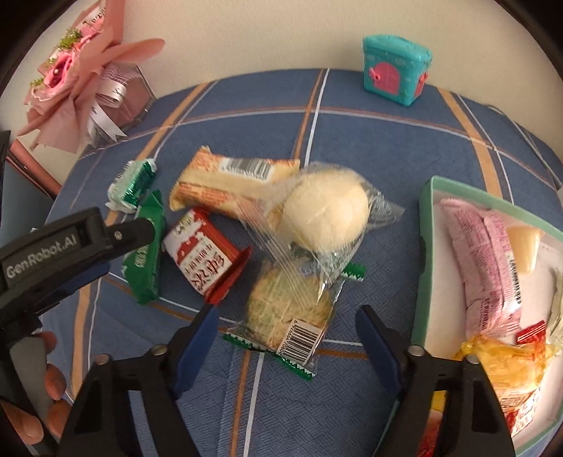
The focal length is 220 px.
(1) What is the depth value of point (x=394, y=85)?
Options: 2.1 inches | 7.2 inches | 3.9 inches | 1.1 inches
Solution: 7.2 inches
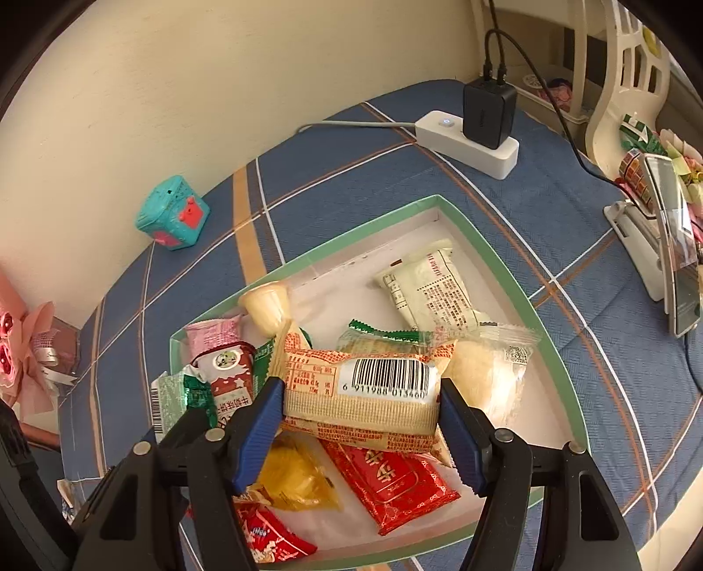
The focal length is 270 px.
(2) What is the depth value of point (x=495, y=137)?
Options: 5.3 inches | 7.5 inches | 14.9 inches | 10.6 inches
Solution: 7.5 inches
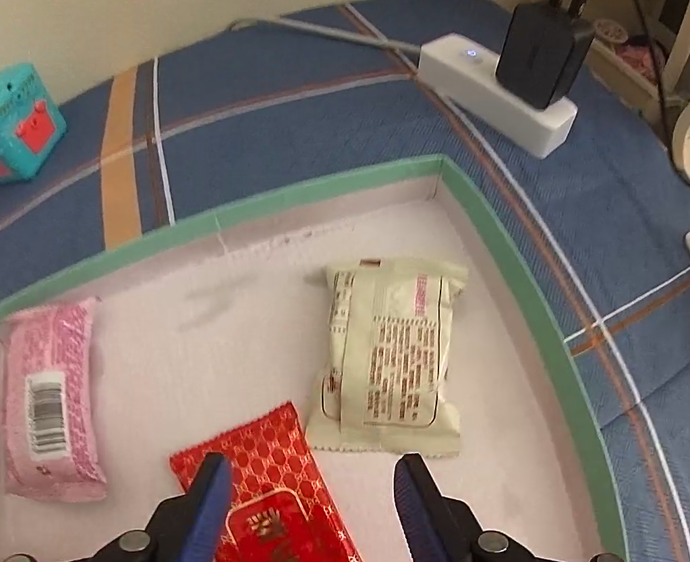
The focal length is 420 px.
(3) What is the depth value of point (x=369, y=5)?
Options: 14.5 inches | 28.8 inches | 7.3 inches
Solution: 14.5 inches
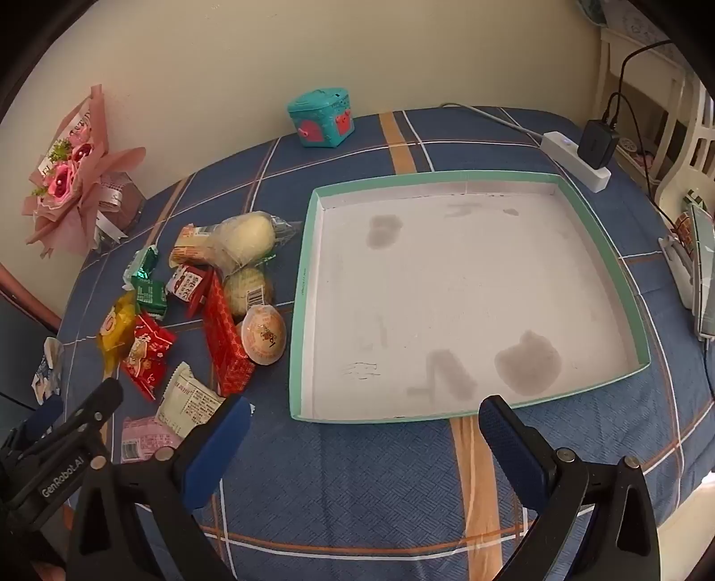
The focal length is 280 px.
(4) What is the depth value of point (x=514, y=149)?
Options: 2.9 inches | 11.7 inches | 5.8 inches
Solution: 11.7 inches
